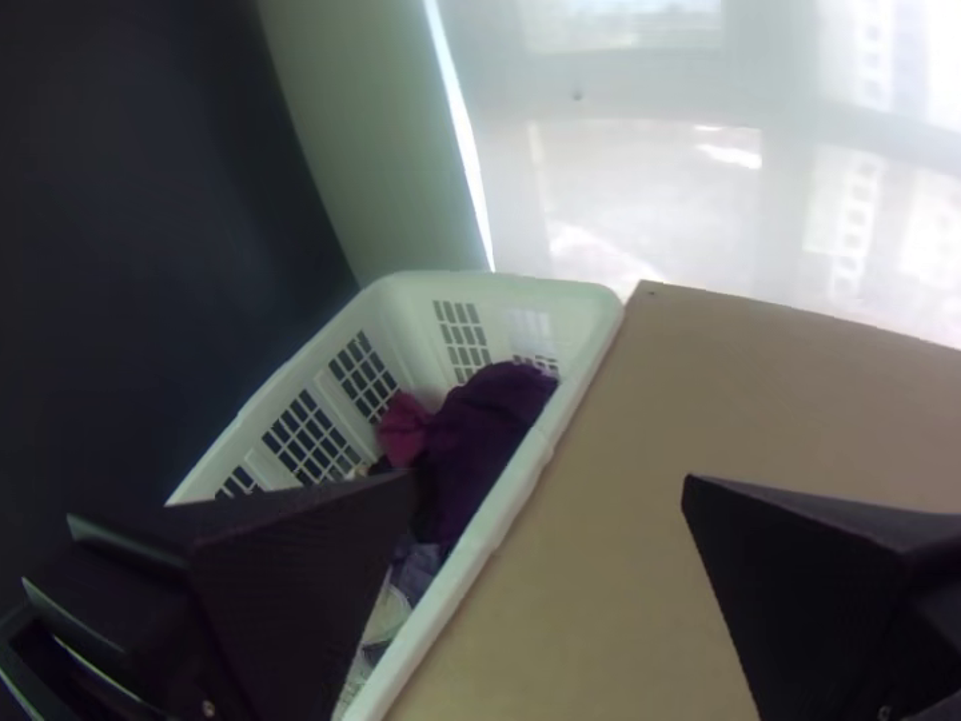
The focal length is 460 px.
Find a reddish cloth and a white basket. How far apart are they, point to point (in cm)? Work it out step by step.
Reddish cloth: at (406, 427), depth ≈ 68.9 cm
White basket: at (491, 534), depth ≈ 32.3 cm
Gap in the image plane ≈ 17.9 cm
Depth gap = 68.9 - 32.3 = 36.6 cm
Straight-line distance = √(gap in the image plane² + depth gap²) = √(17.9² + 36.6²) = 40.7 cm
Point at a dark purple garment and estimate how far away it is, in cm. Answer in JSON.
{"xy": [477, 447], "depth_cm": 60.7}
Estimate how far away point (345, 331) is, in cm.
63.0
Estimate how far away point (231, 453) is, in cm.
48.4
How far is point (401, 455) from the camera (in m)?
0.669
